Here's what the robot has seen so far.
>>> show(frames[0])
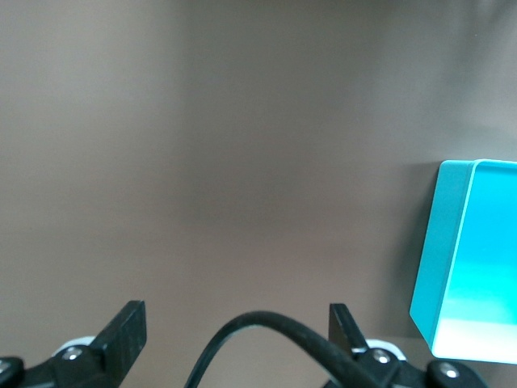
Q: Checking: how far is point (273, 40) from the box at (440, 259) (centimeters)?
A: 40 cm
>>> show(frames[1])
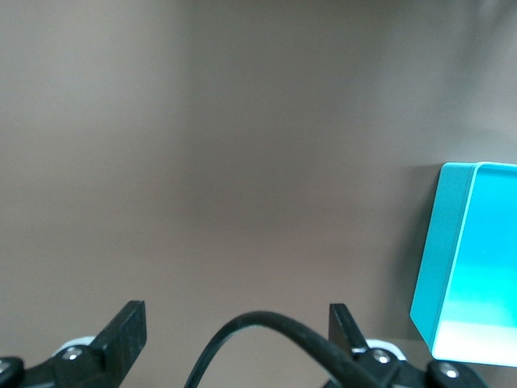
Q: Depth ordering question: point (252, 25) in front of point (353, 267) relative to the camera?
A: Yes
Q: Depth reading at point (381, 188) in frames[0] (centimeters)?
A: 49 cm
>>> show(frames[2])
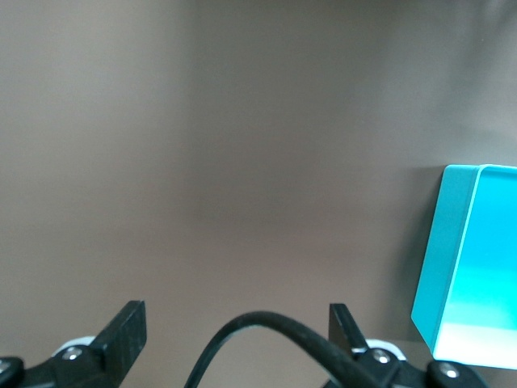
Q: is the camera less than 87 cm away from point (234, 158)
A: Yes
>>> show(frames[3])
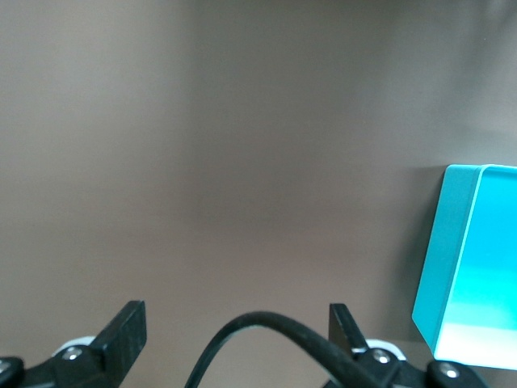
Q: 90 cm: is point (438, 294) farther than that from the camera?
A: No
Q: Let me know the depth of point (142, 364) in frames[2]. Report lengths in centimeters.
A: 56 cm
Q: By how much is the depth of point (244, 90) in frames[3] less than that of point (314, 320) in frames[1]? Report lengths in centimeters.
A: 8 cm
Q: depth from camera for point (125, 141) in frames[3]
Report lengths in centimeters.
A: 48 cm
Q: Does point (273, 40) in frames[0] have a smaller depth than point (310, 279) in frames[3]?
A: Yes
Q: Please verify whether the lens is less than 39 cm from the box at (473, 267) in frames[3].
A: No
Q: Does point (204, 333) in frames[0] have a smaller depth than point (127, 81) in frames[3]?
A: No
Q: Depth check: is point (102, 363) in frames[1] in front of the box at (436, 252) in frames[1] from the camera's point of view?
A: Yes
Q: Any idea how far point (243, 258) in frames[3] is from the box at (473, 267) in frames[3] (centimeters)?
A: 39 cm
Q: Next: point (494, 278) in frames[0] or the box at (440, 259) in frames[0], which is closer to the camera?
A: The box at (440, 259) in frames[0]
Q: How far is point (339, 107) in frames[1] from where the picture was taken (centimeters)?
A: 47 cm
